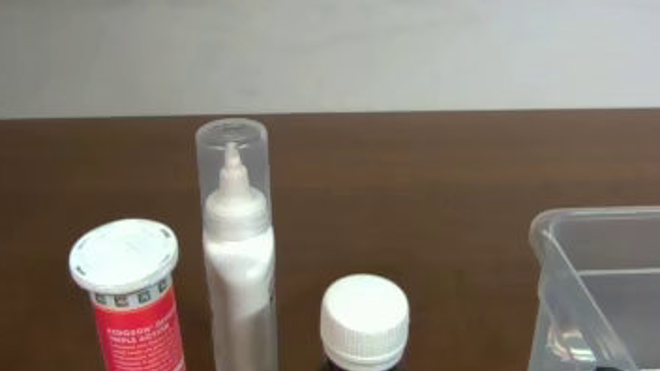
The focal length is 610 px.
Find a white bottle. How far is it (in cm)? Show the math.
Pixel: (239, 231)
Opposite edges: (207, 272), (272, 268)
Apparent size = √((272 - 207)² + (272 - 268)²) = 65 px
True size ≈ 2.8 cm
Distance from the camera = focal length × true size / apparent size = 610 × 2.8 / 65 = 26.3 cm
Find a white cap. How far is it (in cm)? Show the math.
Pixel: (362, 311)
Opposite edges: (321, 324), (407, 324)
Apparent size = 407 - 321 = 86 px
True size ≈ 2.8 cm
Distance from the camera = focal length × true size / apparent size = 610 × 2.8 / 86 = 19.9 cm
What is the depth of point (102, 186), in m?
0.508
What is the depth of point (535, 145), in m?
0.557
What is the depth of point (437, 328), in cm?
35.1
